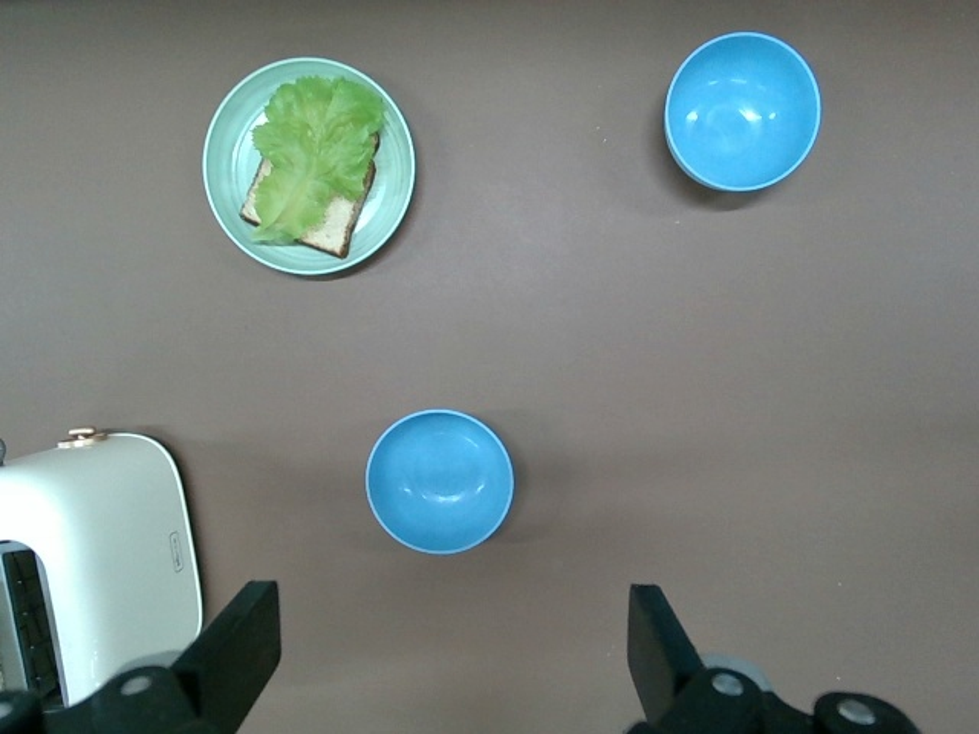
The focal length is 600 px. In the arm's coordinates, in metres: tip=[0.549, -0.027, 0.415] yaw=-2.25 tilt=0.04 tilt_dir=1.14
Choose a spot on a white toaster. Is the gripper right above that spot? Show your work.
White toaster: pixel (100, 581)
Spot straight below the gripper: (499, 395)
Gap right in the picture ≈ -0.310 m
Gap up in the picture ≈ -0.122 m
Picture right, in the arm's axes = (cos(yaw), sin(yaw)) = (cos(-2.25), sin(-2.25)) = (-0.628, -0.778)
Picture up, in the arm's axes = (-sin(yaw), cos(yaw)) = (0.778, -0.628)
Move = gap right × picture right + gap up × picture up = -0.310 × (-0.628, -0.778) + (-0.122) × (0.778, -0.628) = (0.100, 0.318) m
Goal = tip + move = (0.549, -0.027) + (0.100, 0.318) = (0.649, 0.291) m
Length of the move = √(0.100² + 0.318²) = 0.333 m
Lined up (within 0.02 m)? 0.333 ≥ 0.02, so no
